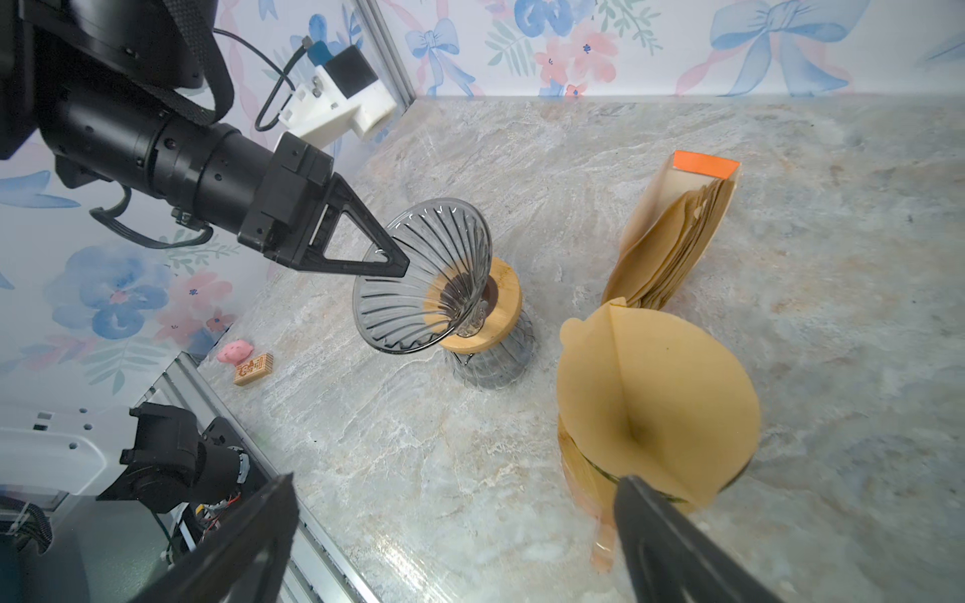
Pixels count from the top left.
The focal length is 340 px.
- To crop the filter at (653, 386) out of this picture while leaving the tilted dripper at (413, 312) in, which edge, right or left, should the crop come from?
= right
- A stop to keep the wooden collar at (503, 303) from being shoved away by the gripper should go on which side of the wooden collar at (503, 303), right or left, in the camera's view?
= right
- Would a coin placed midway between the filter at (653, 386) and the tilted dripper at (413, 312) be on the right of the tilted dripper at (413, 312) in the photo?
= yes
